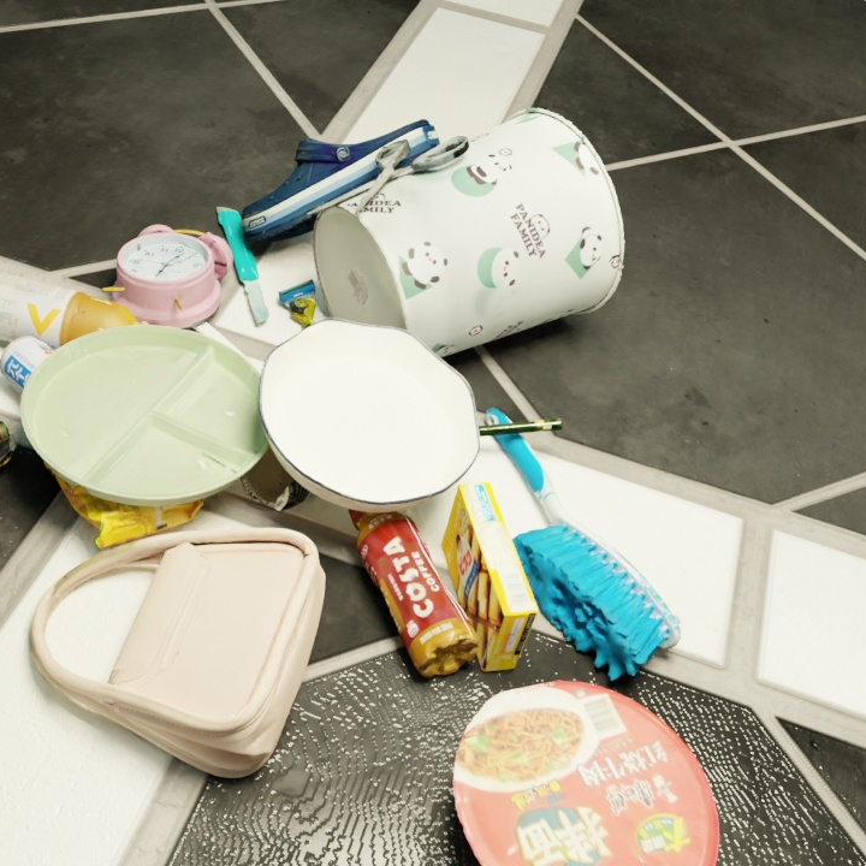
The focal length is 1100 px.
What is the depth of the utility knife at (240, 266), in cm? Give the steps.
Edge pixels: (223, 206), (263, 325)
Physical size across the line of sight ≈ 14.3 cm
Apparent size = √((263 - 223)² + (325 - 206)²) = 126 px
Depth = focal length × physical size / apparent size = 1100 × 14.3 / 126 = 124.8 cm
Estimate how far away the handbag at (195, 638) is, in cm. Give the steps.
Edge pixels: (30, 636), (316, 636)
Physical size across the line of sight ≈ 23.1 cm
Apparent size = 316 - 30 = 286 px
Depth = focal length × physical size / apparent size = 1100 × 23.1 / 286 = 88.8 cm
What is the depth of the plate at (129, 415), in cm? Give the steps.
Edge pixels: (20, 419), (261, 419)
Physical size across the line of sight ≈ 21.9 cm
Apparent size = 261 - 20 = 241 px
Depth = focal length × physical size / apparent size = 1100 × 21.9 / 241 = 100.0 cm
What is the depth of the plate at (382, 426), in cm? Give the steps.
Edge pixels: (259, 415), (476, 415)
Physical size across the line of sight ≈ 19.5 cm
Apparent size = 476 - 259 = 217 px
Depth = focal length × physical size / apparent size = 1100 × 19.5 / 217 = 98.8 cm
